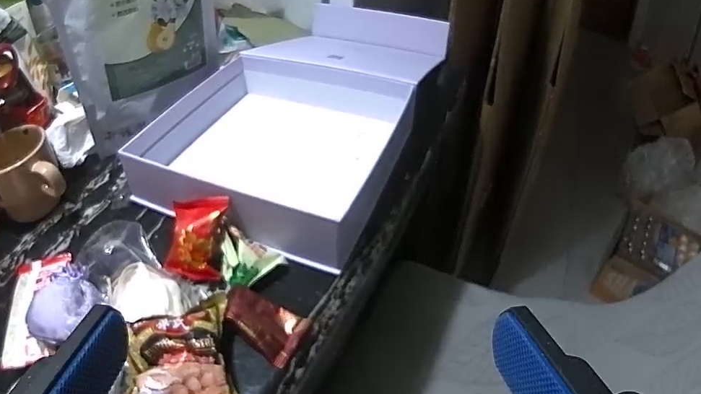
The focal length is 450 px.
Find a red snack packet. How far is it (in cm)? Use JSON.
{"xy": [193, 250], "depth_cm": 33.1}
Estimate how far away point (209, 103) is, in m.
0.491
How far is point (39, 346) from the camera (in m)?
0.261
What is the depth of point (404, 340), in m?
0.578
